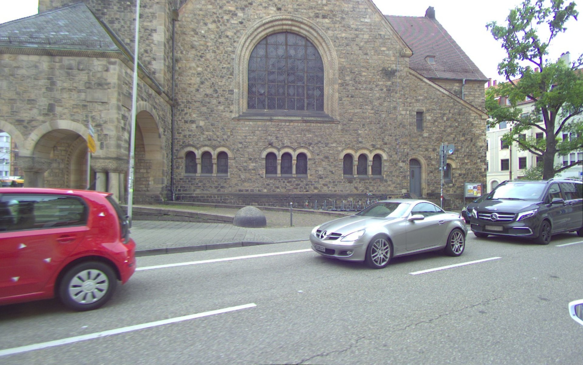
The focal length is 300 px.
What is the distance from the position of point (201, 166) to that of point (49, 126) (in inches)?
346

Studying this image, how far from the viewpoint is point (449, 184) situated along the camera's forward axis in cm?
2237

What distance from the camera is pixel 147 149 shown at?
17.6 m

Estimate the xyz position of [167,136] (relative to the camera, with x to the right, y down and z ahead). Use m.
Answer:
(-8.02, -2.93, 19.05)

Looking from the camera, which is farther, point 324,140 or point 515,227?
point 324,140

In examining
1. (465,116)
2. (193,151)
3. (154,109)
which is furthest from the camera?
(465,116)

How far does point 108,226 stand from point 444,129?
2341cm

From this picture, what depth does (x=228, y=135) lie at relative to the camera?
19.8m

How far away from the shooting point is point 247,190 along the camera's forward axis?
64.7 ft

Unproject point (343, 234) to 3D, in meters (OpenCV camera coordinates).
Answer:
(0.98, 0.93, 5.85)

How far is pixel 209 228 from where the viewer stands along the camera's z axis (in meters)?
9.60

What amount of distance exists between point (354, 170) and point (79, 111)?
15.6m

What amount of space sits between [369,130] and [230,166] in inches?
384

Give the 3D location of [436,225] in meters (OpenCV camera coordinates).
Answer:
(3.19, 0.88, 6.67)

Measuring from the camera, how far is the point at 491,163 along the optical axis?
54606 mm

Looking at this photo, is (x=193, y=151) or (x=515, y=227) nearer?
(x=515, y=227)

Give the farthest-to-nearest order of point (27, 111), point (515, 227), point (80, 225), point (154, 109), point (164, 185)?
1. point (164, 185)
2. point (154, 109)
3. point (27, 111)
4. point (515, 227)
5. point (80, 225)

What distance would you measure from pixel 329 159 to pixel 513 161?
1826 inches

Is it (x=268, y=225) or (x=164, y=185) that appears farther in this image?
(x=164, y=185)

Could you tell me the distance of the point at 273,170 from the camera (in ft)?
66.8

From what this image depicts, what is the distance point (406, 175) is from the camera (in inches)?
823

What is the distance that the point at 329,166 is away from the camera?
2040 cm

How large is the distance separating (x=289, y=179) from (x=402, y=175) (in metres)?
7.94
